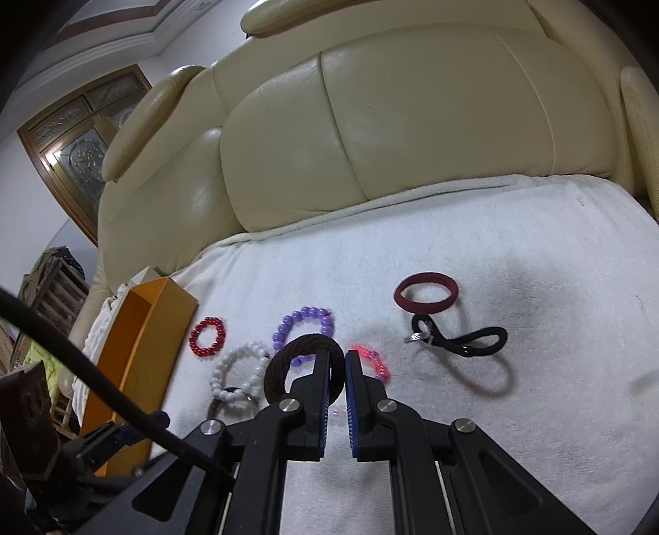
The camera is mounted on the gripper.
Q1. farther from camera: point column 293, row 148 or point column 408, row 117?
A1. I think point column 293, row 148.

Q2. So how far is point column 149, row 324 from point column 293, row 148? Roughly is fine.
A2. 297 mm

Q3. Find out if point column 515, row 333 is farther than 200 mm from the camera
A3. no

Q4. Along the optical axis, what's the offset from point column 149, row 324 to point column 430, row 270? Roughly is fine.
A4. Close to -53 mm.

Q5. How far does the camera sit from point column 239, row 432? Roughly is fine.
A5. The camera is 70 mm from point column 239, row 432.

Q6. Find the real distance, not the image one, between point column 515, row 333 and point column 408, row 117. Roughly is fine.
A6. Straight line: 251 mm.

